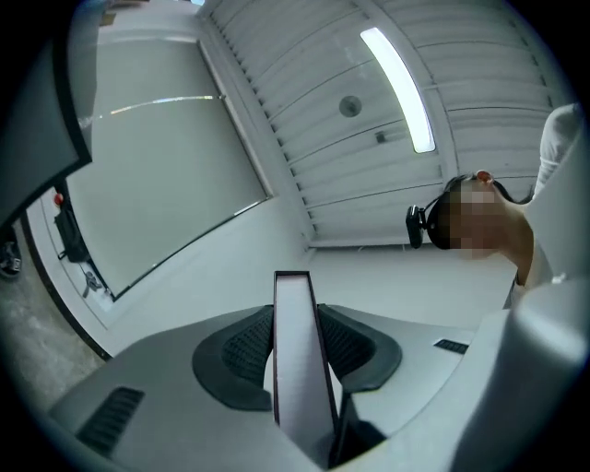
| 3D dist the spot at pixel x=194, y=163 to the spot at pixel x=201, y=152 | 0.6 feet |
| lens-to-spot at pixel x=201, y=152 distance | 4.5 feet |
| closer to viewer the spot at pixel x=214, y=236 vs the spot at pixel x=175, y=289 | The spot at pixel x=175, y=289 |
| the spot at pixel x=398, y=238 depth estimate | 5.1 feet |
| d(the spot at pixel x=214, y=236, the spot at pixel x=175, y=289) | 2.0 feet |
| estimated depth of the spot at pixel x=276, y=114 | 5.3 feet |
